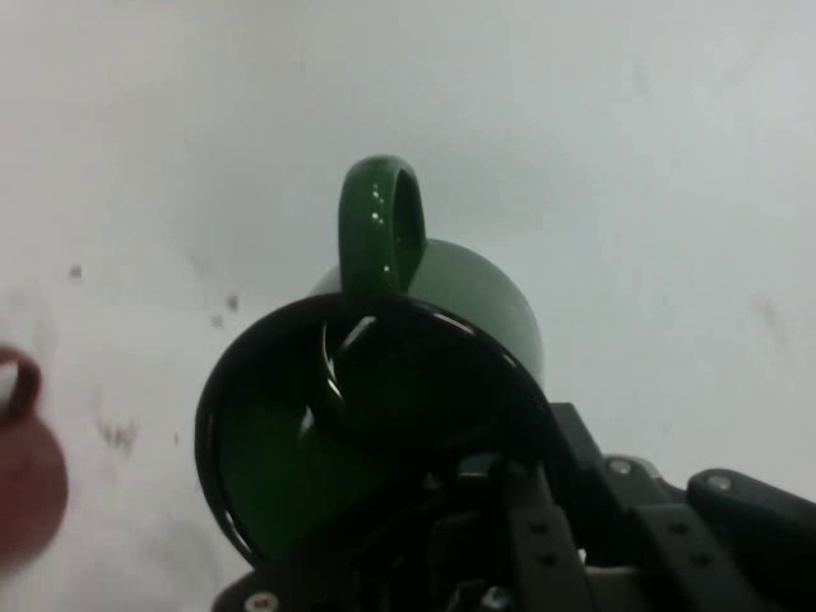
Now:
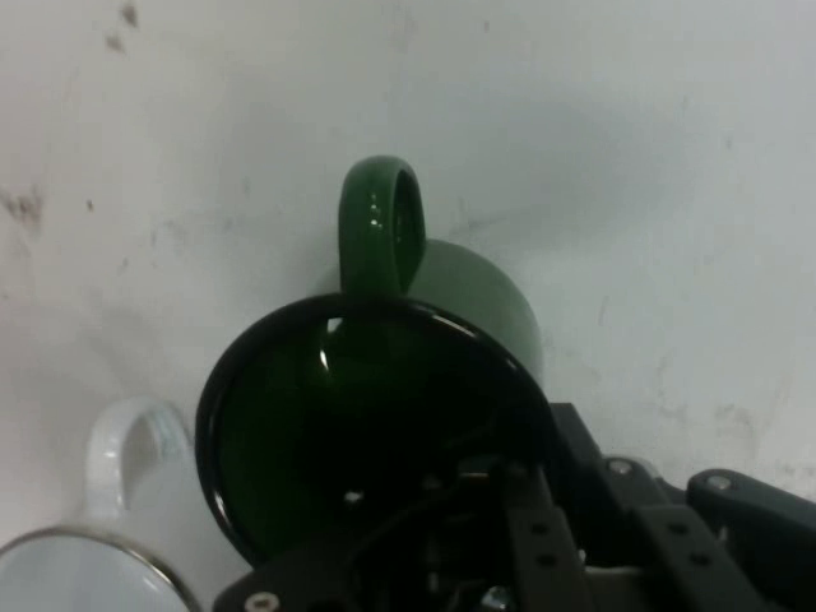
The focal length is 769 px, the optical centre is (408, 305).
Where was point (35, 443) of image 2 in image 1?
out of view
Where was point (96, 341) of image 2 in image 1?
[162, 545]
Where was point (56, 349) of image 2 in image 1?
[126, 552]
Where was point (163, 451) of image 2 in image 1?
out of view
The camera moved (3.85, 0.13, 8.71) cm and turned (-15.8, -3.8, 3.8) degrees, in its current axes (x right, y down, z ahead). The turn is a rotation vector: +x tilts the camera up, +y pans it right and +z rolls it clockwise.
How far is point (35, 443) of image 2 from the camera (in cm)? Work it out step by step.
Same point in image 1: out of view, so can't triangulate
Estimated depth: about 33.7 cm
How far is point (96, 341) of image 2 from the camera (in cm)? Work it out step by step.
Same point in image 1: (162, 545)
Lens distortion: small
Without the rotation = (162, 545) rotated by (15.8, 3.8, -3.8) degrees = (236, 336)
Disparity in x = 236 - 96 = 140 px
Pixels from centre = 236 - 408 = -172 px
Depth = (focal length * move right - pixels from centre * move ahead) / disparity = (769 * 3.85 - (-172) * 8.71) / 140 = (2960.65 - (-1498.12)) / 140 = 4458.77 / 140 = 31.8 cm
